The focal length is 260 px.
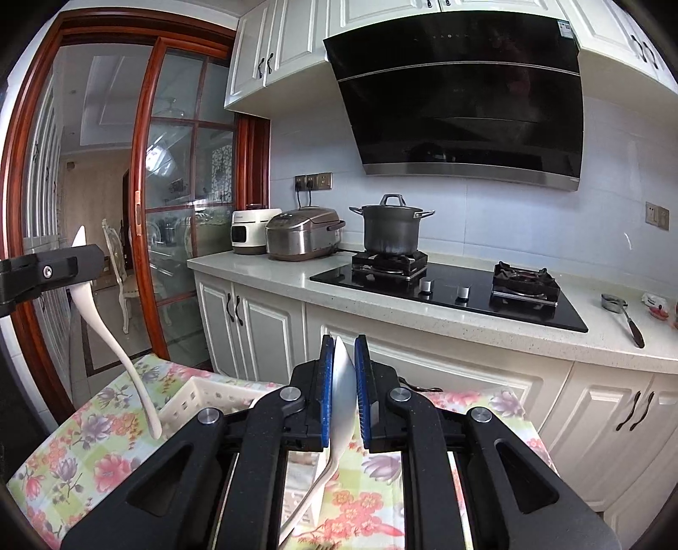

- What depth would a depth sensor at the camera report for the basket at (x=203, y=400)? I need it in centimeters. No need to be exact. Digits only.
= 23
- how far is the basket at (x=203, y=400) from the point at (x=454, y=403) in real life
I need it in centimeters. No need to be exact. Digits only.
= 39
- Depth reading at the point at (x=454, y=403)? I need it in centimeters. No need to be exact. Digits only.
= 39
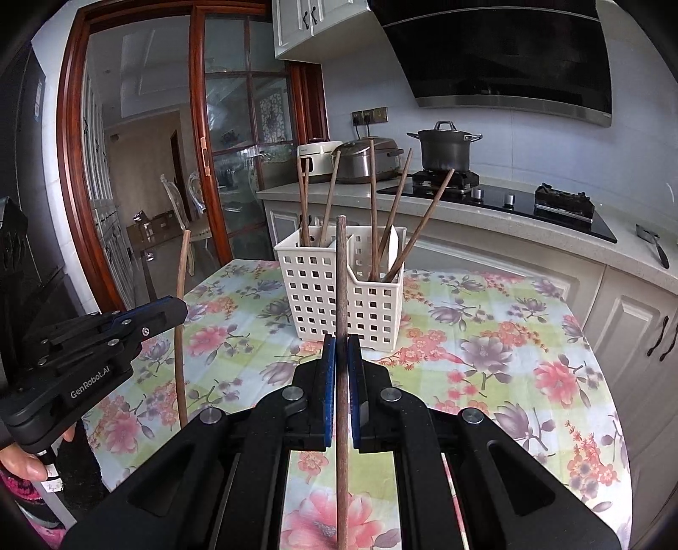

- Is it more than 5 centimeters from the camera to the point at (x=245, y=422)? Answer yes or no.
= yes
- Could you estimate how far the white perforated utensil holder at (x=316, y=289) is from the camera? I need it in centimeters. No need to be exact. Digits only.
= 32
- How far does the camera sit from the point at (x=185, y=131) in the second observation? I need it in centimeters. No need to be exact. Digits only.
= 364
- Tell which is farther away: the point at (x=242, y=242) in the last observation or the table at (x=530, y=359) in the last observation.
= point at (x=242, y=242) in the last observation
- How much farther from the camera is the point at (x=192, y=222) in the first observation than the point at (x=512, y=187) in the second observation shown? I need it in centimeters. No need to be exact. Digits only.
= 37
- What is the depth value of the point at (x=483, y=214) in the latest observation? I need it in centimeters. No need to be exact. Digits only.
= 57
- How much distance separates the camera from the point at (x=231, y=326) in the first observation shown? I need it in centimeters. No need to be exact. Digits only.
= 107
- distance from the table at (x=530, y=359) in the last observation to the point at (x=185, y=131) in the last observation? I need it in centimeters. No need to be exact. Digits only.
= 539
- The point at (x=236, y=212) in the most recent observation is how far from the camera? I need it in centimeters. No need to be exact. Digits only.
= 147
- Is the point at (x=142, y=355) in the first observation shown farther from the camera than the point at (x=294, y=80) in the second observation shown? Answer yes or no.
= yes
